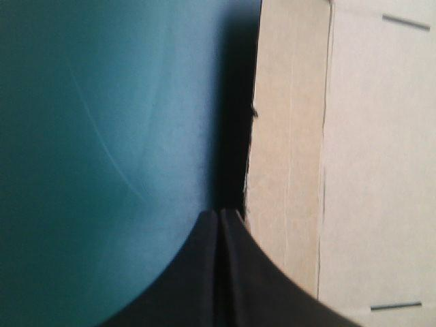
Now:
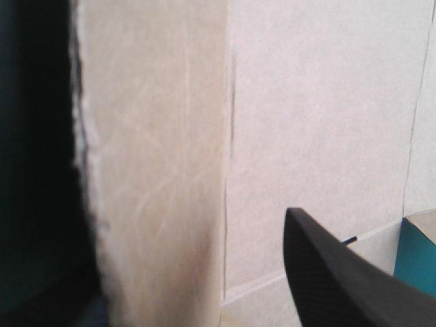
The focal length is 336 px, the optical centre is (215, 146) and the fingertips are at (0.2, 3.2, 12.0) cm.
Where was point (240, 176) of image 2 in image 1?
[328, 235]
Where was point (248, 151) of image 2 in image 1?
[333, 221]
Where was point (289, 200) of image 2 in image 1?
[363, 260]
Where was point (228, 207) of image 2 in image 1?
[321, 253]
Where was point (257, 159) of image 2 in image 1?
[339, 228]
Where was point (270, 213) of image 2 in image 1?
[349, 266]
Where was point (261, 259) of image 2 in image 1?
[343, 295]
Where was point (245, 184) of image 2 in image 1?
[332, 241]
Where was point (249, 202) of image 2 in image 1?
[334, 254]
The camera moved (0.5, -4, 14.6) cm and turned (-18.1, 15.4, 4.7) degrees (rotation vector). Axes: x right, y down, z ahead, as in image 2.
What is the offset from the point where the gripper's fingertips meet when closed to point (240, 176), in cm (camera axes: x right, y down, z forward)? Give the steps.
Same point in image 1: (328, 235)
Lens distortion: small
Without the rotation = (328, 235) rotated by (18.1, -15.4, -4.7) degrees = (234, 119)
Parallax in y = 119 − 176 = -57 px
Pixels from centre = 119 − 146 = -27 px
Depth = (focal length × move down − pixels from centre × move ahead) / parallax = (336 × (-4) − (-27) × 14.6) / (-57) = (-1344 − (-394.2)) / (-57) = -949.8 / (-57) = 16.7 cm
Right of the camera = (x − centre x) × depth / focal length = (240 − 215) × 16.7 / 336 = 1.2 cm
Down from the camera = (y − centre y) × depth / focal length = (176 − 146) × 16.7 / 336 = 1.5 cm
Offset = (right, down, depth) − fingertips = (1.2, 1.5, 16.7) − (0.2, 3.2, 12.0) = (1.0, -1.7, 4.7) cm
If I closed now, would that point be between the fingertips? no
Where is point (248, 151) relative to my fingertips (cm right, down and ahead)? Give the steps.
Same point in image 1: (333, 221)
Lens distortion: small
Without the rotation = (333, 221) rotated by (18.1, -15.4, -4.7) degrees = (238, 106)
Parallax in y = 106 − 151 = -45 px
Pixels from centre = 106 − 146 = -40 px
Depth = (focal length × move down − pixels from centre × move ahead) / parallax = (336 × (-4) − (-40) × 14.6) / (-45) = (-1344 − (-584)) / (-45) = -760 / (-45) = 16.9 cm
Right of the camera = (x − centre x) × depth / focal length = (248 − 215) × 16.9 / 336 = 1.7 cm
Down from the camera = (y − centre y) × depth / focal length = (151 − 146) × 16.9 / 336 = 0.3 cm
Offset = (right, down, depth) − fingertips = (1.7, 0.3, 16.9) − (0.2, 3.2, 12.0) = (1.5, -2.9, 4.9) cm
If I closed now, would that point be between the fingertips? no
